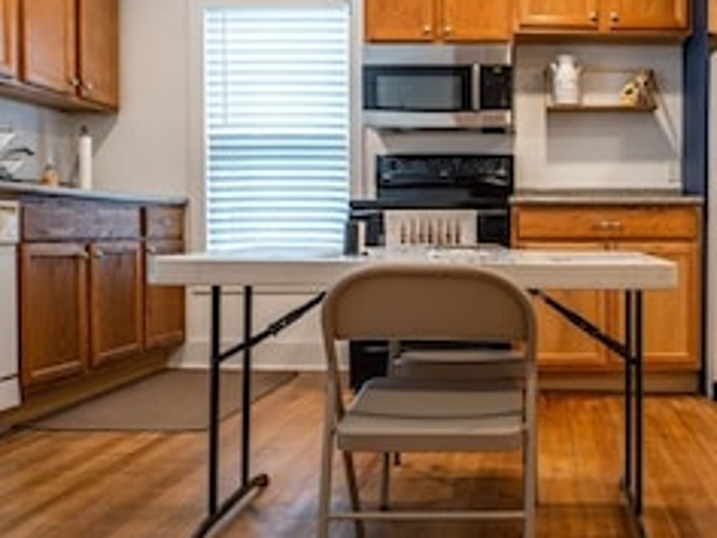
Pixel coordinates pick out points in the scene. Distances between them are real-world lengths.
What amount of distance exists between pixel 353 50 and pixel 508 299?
3.32 meters

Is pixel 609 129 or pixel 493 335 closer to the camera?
pixel 493 335

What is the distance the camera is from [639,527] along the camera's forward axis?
1.91m

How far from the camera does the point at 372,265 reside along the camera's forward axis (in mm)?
1588

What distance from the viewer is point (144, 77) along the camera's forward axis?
4.91 m

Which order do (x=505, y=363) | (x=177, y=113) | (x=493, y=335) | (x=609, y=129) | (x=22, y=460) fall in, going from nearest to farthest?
(x=493, y=335)
(x=505, y=363)
(x=22, y=460)
(x=609, y=129)
(x=177, y=113)

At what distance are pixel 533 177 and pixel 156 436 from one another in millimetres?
2337

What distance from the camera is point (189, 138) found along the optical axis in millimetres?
4864

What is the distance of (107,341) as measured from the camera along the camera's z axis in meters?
4.15

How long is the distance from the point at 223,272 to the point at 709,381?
8.69 ft

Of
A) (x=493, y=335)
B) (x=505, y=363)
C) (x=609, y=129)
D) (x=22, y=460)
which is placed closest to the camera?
(x=493, y=335)

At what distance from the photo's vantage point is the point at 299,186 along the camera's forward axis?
471cm

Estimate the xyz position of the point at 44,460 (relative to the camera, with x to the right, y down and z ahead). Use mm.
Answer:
(-1058, 694, 3183)

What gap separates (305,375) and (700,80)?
9.05 ft

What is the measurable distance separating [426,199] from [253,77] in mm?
1342

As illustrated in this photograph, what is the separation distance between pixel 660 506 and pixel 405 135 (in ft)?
9.20

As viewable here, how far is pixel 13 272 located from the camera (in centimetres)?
354

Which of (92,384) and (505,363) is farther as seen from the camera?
(92,384)

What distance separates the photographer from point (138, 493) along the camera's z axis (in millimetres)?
2710

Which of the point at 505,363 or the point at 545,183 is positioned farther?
the point at 545,183

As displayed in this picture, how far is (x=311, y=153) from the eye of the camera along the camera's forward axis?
4666 millimetres

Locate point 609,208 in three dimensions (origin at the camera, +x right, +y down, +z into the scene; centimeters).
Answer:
(128, -31, 356)

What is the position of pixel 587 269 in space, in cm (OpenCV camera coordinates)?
(54, 0, 166)
